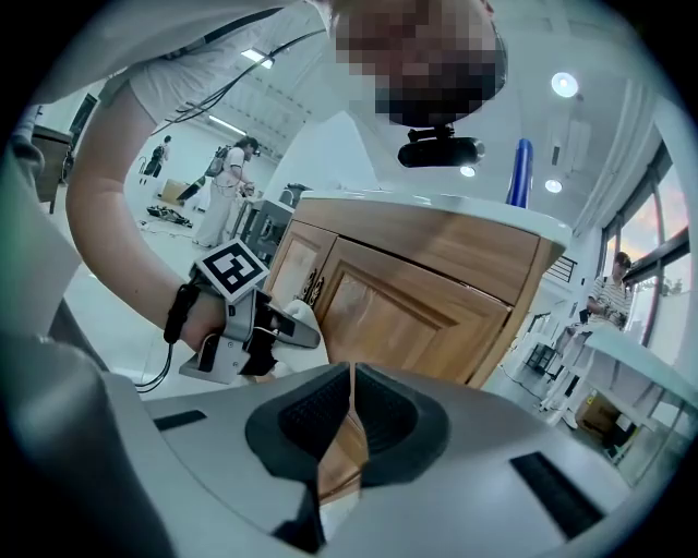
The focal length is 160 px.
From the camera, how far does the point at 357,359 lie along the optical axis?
0.748 feet

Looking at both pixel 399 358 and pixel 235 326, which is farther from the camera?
pixel 399 358

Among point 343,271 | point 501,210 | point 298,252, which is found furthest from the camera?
point 298,252

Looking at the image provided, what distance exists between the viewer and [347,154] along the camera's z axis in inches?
146.64

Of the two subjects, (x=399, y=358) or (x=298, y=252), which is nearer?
(x=399, y=358)

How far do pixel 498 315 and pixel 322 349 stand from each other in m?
0.230

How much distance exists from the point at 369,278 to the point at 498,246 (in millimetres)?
172

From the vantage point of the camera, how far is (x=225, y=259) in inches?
6.02

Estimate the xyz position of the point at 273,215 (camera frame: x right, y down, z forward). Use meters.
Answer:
(-0.598, -0.488, 1.113)

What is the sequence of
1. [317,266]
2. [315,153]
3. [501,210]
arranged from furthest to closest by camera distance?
[315,153] > [317,266] > [501,210]

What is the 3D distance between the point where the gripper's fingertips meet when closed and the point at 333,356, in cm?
17.0

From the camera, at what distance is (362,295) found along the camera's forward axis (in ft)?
0.819

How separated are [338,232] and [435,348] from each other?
0.264 metres

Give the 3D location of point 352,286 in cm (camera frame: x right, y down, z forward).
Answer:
(-0.1, 0.9, 26.7)

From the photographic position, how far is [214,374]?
12.3 centimetres

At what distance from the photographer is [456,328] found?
0.153 meters

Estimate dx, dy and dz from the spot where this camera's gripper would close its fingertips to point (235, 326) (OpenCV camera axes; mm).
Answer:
(-111, -7, 34)

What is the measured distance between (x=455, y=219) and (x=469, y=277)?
7.5 centimetres

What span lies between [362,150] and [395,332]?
5499mm

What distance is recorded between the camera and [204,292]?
138mm

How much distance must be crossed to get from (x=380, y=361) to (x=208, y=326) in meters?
0.206

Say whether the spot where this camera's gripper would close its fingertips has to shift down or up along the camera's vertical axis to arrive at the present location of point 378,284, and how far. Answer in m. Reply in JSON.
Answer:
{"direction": "up", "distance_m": 0.046}

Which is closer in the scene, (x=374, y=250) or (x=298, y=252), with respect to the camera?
(x=374, y=250)

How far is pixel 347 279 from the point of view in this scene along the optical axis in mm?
279

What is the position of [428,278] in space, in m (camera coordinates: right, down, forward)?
(0.089, -0.002, 0.187)

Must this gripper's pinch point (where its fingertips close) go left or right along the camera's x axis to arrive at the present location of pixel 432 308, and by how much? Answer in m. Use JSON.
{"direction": "right", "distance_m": 0.097}

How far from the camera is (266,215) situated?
1.080m
